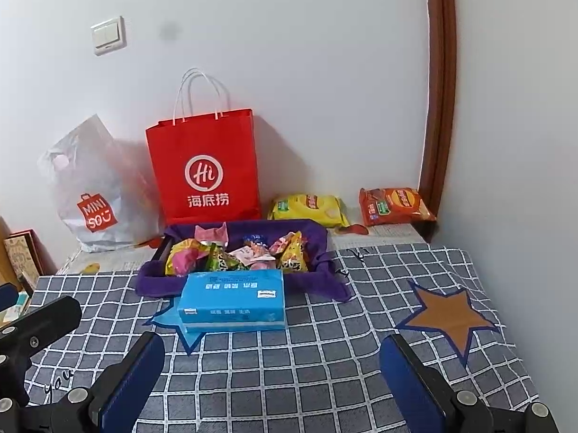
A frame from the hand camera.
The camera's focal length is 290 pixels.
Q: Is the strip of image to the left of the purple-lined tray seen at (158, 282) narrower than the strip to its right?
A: Yes
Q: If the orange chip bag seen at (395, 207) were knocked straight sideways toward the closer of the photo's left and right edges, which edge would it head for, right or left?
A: Right
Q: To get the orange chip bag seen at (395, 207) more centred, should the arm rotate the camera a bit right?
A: Yes
